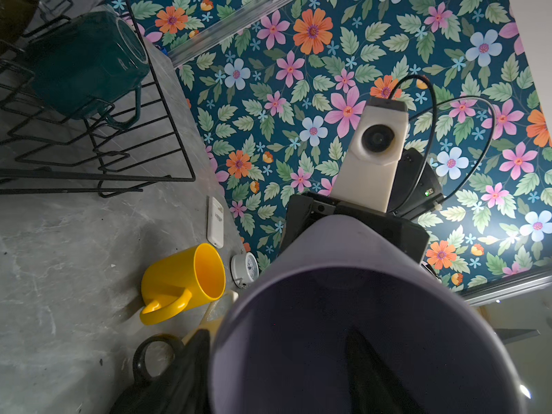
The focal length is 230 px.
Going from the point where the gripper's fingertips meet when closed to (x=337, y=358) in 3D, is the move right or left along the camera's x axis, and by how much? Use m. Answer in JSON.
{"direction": "right", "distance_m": 0.031}

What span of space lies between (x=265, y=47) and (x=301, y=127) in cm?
25.8

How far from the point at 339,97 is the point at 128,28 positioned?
0.59m

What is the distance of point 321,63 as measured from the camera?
0.72 metres

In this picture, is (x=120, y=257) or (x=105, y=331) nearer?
(x=105, y=331)

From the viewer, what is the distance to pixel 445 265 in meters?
0.73

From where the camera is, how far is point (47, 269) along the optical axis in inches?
9.54

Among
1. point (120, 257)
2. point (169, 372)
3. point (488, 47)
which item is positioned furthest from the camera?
point (488, 47)

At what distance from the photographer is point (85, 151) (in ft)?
1.08

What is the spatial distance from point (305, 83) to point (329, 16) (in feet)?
0.61

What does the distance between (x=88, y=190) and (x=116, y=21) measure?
0.632 feet

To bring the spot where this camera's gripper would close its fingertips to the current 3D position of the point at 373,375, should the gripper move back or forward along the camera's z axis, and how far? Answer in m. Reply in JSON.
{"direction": "back", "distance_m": 0.028}

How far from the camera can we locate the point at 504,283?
69.7 centimetres

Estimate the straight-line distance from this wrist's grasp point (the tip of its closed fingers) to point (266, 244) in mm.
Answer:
734

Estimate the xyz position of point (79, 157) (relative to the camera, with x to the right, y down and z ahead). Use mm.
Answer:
(-268, -64, 320)

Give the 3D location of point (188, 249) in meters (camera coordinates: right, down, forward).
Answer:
(-0.128, 0.059, 0.340)

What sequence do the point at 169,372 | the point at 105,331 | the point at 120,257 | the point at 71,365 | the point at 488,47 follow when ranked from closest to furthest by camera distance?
1. the point at 169,372
2. the point at 71,365
3. the point at 105,331
4. the point at 120,257
5. the point at 488,47

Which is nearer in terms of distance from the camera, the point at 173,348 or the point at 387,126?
the point at 387,126

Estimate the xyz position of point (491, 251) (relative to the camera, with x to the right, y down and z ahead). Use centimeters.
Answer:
(66.8, 12.9, 70.2)

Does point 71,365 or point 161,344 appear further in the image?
point 161,344

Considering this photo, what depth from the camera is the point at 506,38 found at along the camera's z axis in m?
0.63

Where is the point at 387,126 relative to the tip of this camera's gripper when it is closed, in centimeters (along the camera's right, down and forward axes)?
(7.6, -10.3, 6.4)

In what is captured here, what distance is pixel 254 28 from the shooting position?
733 millimetres

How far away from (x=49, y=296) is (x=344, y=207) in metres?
0.30

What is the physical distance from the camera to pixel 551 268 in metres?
0.67

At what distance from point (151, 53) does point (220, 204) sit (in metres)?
0.41

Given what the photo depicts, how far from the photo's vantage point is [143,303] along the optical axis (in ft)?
1.11
